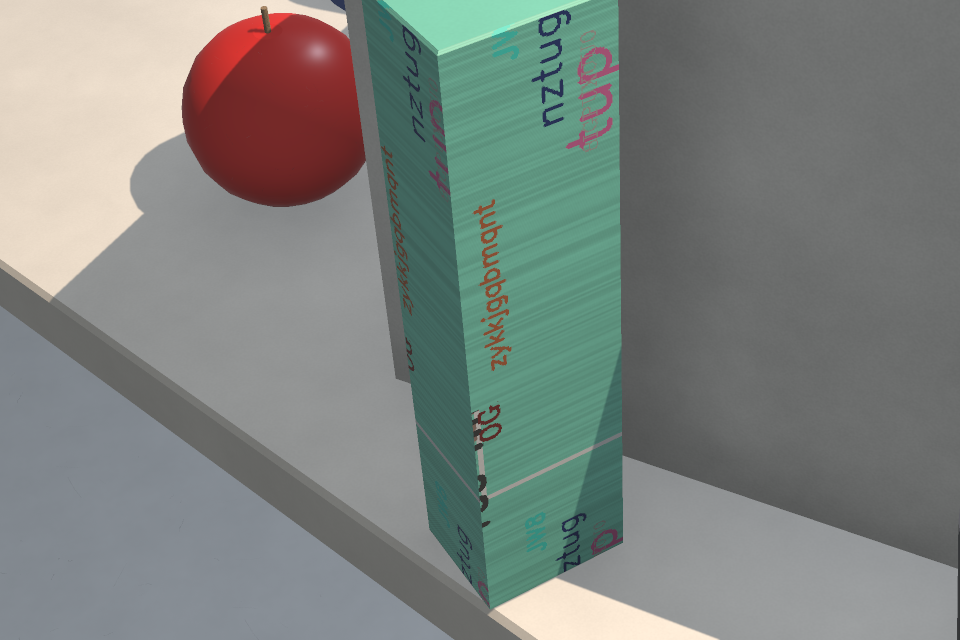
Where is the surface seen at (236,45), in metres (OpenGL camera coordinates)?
(-0.090, 0.102, -0.602)

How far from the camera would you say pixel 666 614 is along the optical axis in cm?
47.9

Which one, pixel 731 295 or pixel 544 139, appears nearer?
pixel 544 139

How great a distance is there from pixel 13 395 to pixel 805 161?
1.516 meters

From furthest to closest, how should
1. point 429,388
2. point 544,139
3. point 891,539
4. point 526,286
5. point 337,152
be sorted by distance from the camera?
point 337,152 → point 891,539 → point 429,388 → point 526,286 → point 544,139

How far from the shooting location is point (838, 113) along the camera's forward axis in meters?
0.405

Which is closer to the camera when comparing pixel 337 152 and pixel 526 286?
pixel 526 286

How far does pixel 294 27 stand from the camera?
0.608m

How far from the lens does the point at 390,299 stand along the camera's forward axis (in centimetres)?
53.6

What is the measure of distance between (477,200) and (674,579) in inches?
6.25

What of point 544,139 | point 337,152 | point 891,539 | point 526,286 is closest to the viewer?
point 544,139

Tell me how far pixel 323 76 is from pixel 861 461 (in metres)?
0.246

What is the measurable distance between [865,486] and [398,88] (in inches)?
7.69

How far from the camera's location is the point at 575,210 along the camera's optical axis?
0.405 meters

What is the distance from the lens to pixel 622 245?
469 millimetres

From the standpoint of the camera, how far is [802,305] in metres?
0.450

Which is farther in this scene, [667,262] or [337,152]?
[337,152]

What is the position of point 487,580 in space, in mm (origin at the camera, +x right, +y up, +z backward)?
(2, -76, -474)

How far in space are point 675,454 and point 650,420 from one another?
0.57 inches

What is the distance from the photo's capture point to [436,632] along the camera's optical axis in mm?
1522

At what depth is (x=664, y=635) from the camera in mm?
473

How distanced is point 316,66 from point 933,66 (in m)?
0.273

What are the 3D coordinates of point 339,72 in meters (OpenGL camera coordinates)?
(-0.052, 0.092, -0.602)
